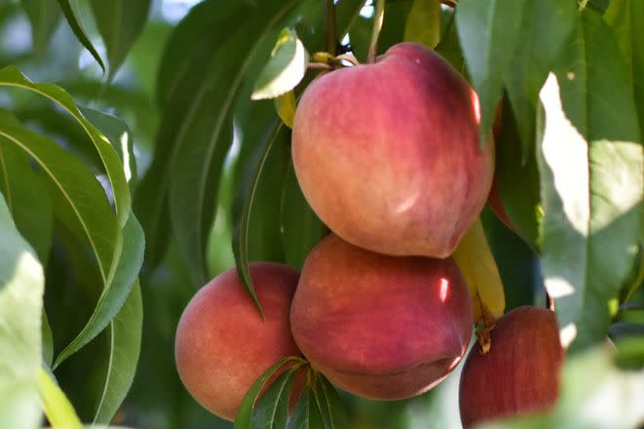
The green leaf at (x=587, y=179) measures 33mm across.
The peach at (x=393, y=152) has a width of 69mm.
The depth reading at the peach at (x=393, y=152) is 619mm.
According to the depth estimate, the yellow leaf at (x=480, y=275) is 727mm from the camera.
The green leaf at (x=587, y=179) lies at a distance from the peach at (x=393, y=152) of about 65mm.
